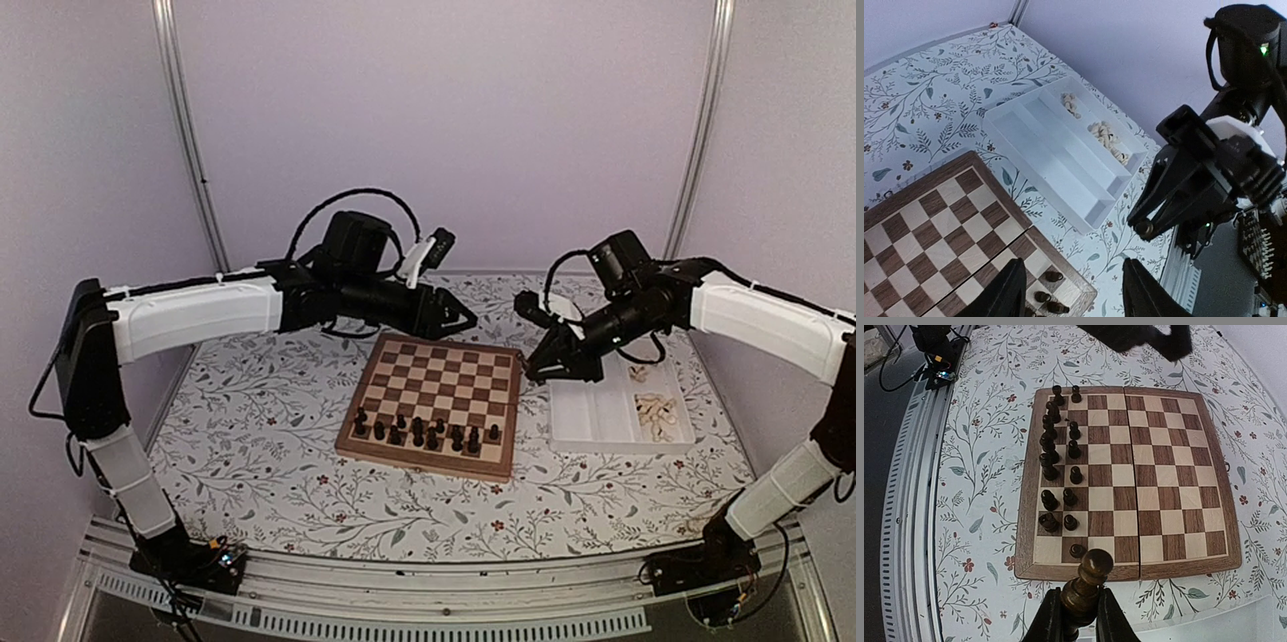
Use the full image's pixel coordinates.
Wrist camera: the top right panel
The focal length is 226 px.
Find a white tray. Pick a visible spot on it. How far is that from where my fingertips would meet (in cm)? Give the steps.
Where the fingertips would meet: pixel (1074, 269), depth: about 9.4 cm
White tray: pixel (1055, 165), depth: about 40.6 cm
Forward = object depth - fingertip depth = 40.6 - 9.4 = 31.2 cm
Right of the fingertips: about -3.2 cm
Down from the fingertips: about -3.4 cm
Total distance = sqrt(forward^2 + right^2 + down^2) = sqrt(31.2^2 + (-3.2)^2 + (-3.4)^2) = 31.5 cm
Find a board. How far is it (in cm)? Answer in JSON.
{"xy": [936, 224], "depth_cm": 23.8}
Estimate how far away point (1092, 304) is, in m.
0.30
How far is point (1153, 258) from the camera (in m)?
0.40
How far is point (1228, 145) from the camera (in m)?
0.11
